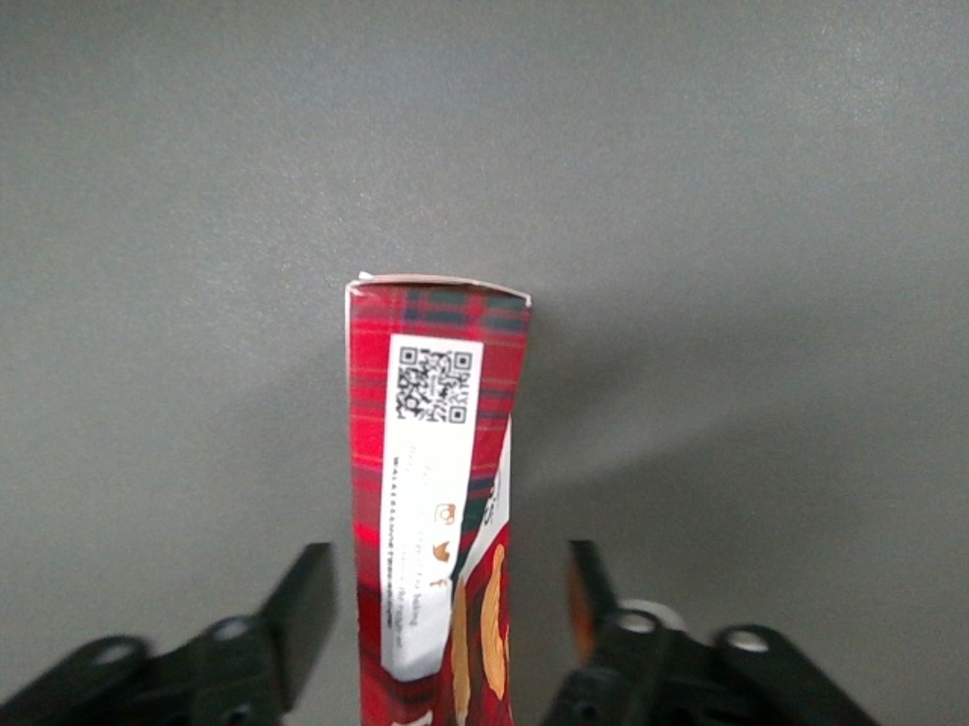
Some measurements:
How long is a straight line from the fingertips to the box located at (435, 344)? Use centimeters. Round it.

8

